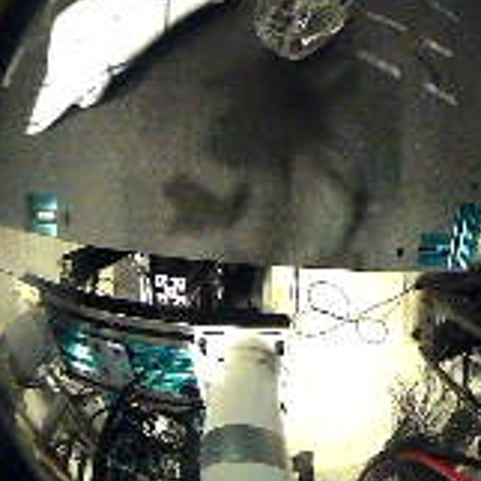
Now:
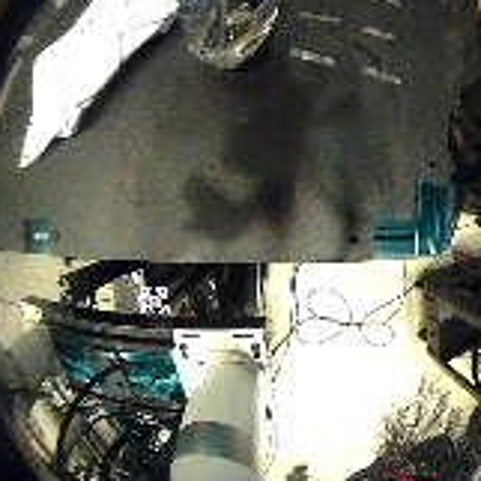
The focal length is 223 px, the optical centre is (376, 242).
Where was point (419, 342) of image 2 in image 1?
[412, 341]
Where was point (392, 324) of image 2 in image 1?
[387, 322]
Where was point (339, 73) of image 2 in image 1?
[401, 83]
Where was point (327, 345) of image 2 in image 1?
[323, 338]
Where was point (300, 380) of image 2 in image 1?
[298, 372]
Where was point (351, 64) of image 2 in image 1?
[412, 76]
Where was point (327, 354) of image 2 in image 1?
[323, 347]
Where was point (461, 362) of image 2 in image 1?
[452, 366]
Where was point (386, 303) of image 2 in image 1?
[384, 301]
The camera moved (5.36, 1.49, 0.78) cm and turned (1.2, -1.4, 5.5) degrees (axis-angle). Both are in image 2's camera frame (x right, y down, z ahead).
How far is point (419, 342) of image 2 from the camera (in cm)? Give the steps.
Same point in image 1: (412, 341)
Lens distortion: too large to triangulate
Depth by eye ≈ 136.5 cm
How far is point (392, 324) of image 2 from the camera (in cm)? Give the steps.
Same point in image 1: (387, 322)
Lens distortion: small
With the camera's turn undone = (387, 322) rotated by (-1.2, 1.4, -5.5) degrees = (400, 326)
Shift in x = 400 - 392 = 8 px, too small to triangulate
Depth by eye ≈ 126.9 cm
